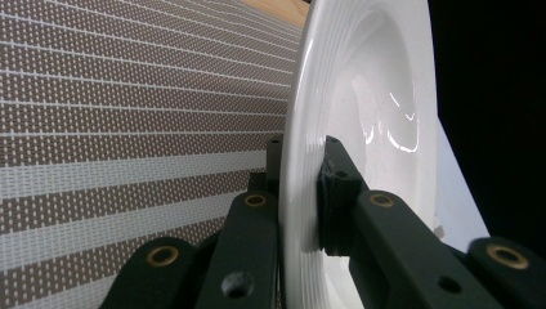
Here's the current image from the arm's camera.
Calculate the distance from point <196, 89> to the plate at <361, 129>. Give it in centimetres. 10.9 cm
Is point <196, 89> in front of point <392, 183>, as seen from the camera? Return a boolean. true
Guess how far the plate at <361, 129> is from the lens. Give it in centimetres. 18.9 cm
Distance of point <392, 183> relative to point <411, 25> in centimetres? 10.4 cm
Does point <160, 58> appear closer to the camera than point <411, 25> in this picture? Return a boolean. true
